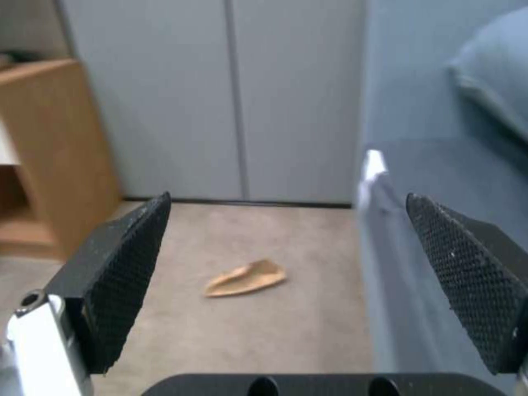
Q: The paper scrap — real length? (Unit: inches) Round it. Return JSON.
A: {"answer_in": 9}
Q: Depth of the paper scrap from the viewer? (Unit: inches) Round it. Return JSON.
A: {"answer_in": 31}
